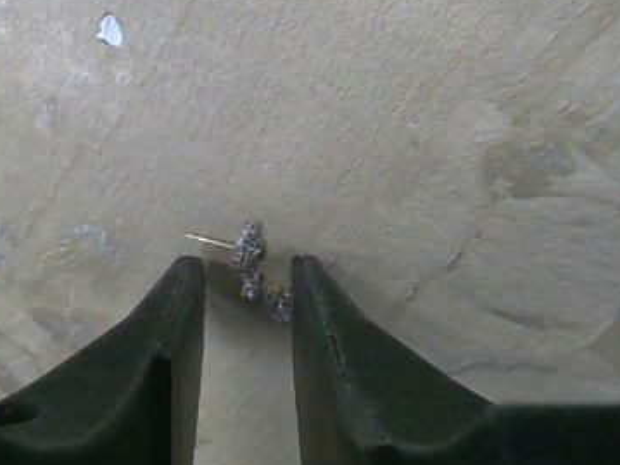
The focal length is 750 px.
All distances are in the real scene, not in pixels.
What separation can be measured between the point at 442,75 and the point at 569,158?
0.090ft

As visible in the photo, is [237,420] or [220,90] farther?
[237,420]

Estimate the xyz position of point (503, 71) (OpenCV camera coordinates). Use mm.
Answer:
(33, -28, 132)

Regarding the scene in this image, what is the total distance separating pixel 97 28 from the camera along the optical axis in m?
0.136

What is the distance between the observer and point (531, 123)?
13.6 centimetres

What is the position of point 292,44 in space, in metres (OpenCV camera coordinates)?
(-0.003, -0.034, 0.134)

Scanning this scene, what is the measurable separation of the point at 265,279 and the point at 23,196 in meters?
0.053

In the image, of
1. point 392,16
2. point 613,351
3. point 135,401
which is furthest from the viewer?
point 613,351

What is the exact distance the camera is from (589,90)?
132 mm

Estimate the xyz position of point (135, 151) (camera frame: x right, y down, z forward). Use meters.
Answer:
(-0.035, -0.016, 0.146)

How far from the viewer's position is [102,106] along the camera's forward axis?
14.2 cm

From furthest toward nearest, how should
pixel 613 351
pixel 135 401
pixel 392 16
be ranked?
1. pixel 613 351
2. pixel 392 16
3. pixel 135 401

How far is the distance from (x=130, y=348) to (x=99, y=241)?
0.213 feet

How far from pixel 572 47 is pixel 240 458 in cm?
11.4

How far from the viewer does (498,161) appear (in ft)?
0.457

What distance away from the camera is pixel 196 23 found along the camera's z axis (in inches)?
5.27

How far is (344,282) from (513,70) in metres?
0.052

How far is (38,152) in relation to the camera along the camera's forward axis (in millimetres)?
148

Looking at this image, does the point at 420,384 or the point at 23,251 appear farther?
the point at 23,251

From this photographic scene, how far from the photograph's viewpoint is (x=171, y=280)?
128 mm

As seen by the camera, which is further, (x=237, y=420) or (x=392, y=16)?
(x=237, y=420)

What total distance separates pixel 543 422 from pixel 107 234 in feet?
0.430

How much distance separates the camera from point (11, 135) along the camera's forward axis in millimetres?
147
